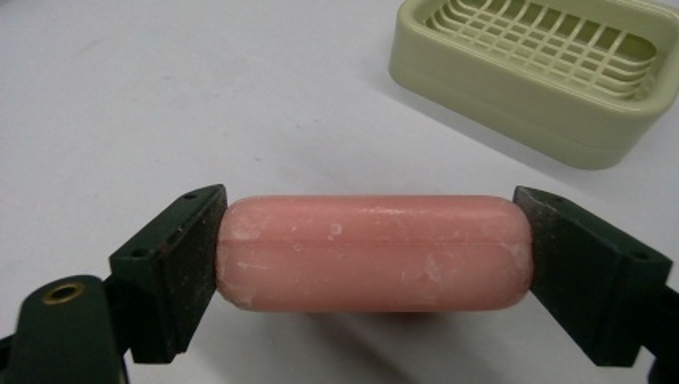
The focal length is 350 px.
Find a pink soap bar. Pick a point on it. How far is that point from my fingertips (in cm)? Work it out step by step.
Where the fingertips would meet: pixel (366, 212), depth ≈ 11.2 cm
Pink soap bar: pixel (321, 253), depth ≈ 7.9 cm
Ahead = object depth - fingertip depth = 7.9 - 11.2 = -3.3 cm
Right of the fingertips ≈ -1.3 cm
Down from the fingertips ≈ 0.7 cm
Total distance = sqrt(ahead^2 + right^2 + down^2) = sqrt((-3.3)^2 + (-1.3)^2 + 0.7^2) = 3.6 cm
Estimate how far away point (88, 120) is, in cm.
18.8
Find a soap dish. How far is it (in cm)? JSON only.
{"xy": [538, 80], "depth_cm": 14.1}
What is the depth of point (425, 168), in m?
0.159
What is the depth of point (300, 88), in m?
0.192
